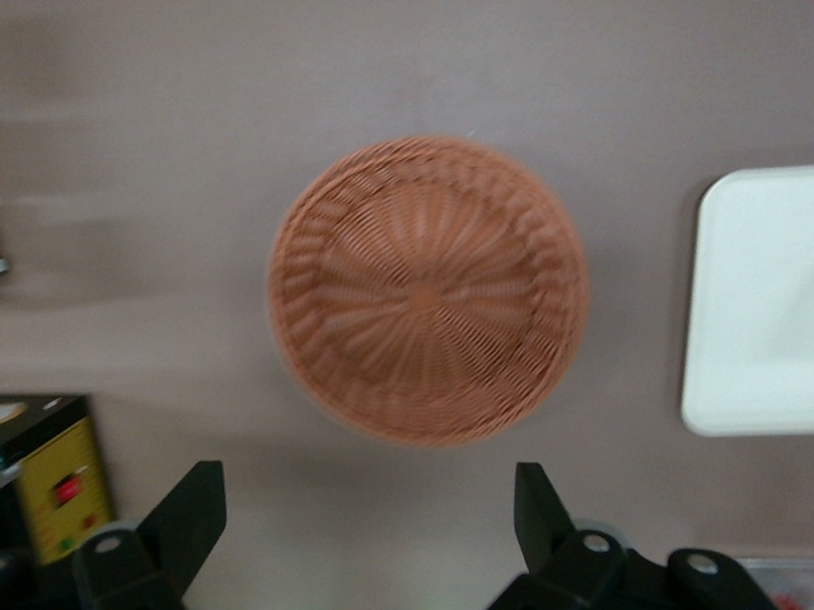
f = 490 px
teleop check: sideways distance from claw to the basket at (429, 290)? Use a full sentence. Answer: In the left-right direction, the basket at (429, 290) is displaced from the claw by 0.033 m right.
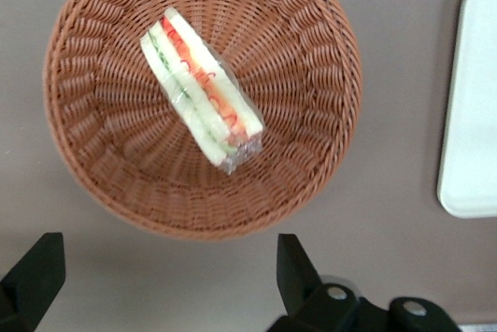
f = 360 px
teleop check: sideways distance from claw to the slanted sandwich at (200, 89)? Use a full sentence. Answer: In the left-right direction, the slanted sandwich at (200, 89) is displaced from the claw by 0.013 m right.
